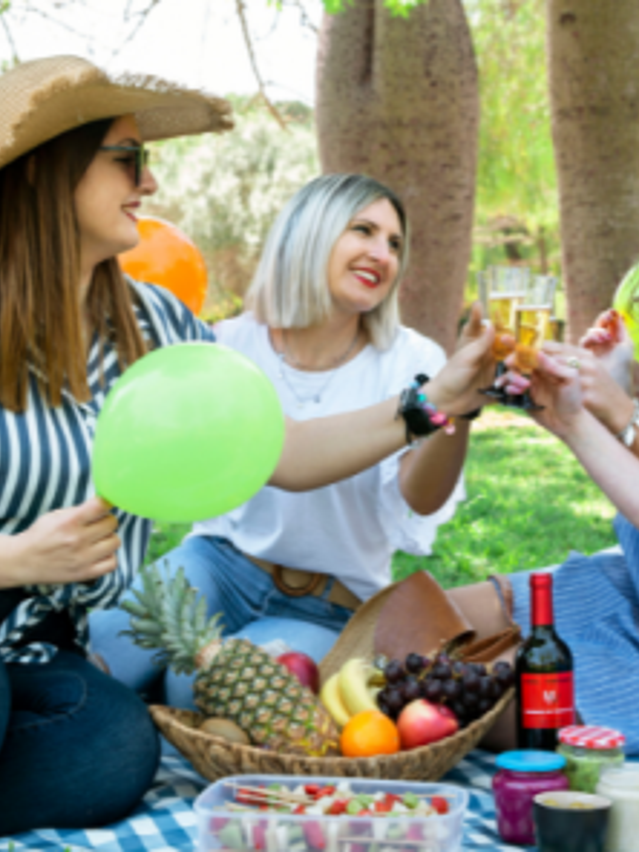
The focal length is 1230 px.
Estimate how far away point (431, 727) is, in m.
3.011
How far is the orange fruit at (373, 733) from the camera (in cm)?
295.1
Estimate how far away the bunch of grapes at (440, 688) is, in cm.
314.6
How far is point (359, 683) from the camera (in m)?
3.213
